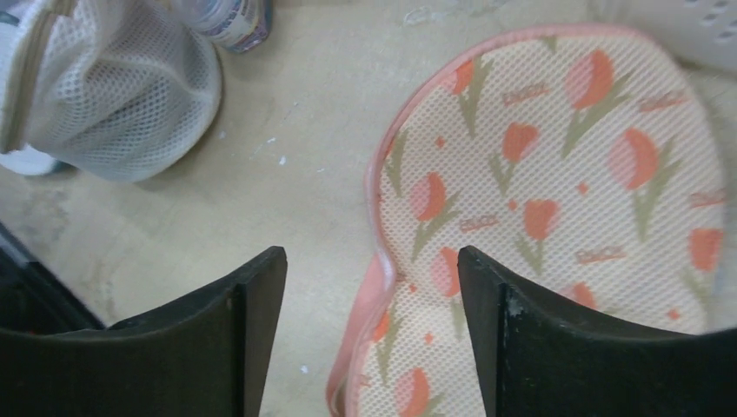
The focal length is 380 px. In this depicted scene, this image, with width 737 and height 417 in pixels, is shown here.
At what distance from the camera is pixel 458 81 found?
0.210 metres

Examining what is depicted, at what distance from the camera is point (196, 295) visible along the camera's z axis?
0.095 meters

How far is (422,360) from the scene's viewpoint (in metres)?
0.223

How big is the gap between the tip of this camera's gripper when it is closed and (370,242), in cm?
12.2

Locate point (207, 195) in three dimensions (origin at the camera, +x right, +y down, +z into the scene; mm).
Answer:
(-150, -17, 334)

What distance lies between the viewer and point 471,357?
0.699ft

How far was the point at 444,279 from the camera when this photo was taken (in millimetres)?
222

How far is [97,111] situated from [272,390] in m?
0.237

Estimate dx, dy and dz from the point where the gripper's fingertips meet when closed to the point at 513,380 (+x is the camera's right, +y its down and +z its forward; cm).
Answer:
(3.6, 2.5, -5.7)

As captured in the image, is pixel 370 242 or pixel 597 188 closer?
pixel 597 188

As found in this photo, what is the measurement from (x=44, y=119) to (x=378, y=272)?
23.8cm

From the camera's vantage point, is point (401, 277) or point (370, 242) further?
point (370, 242)

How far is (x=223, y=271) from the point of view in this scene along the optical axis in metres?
0.321

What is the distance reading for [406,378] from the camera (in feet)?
0.738

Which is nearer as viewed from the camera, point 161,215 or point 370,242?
point 370,242

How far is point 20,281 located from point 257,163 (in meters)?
0.336

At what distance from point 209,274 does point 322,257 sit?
11.5 cm

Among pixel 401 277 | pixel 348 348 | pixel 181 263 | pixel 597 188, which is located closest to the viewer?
pixel 597 188

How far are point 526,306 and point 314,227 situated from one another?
221mm

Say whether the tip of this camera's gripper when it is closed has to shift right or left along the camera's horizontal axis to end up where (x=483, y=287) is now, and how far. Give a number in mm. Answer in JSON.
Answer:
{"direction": "right", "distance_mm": 35}

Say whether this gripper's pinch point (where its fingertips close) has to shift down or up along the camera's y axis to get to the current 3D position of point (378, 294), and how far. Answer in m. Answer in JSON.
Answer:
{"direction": "down", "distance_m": 0.038}

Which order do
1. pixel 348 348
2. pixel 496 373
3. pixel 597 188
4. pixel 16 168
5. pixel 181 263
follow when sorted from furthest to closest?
pixel 16 168, pixel 181 263, pixel 348 348, pixel 597 188, pixel 496 373

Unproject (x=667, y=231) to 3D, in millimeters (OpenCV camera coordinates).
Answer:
(153, 9, 193)

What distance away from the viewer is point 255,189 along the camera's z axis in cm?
31.4

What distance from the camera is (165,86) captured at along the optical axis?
28.3 cm

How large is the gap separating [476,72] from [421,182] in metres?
0.068

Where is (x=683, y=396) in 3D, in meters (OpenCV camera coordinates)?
(0.038, 0.023, 0.046)
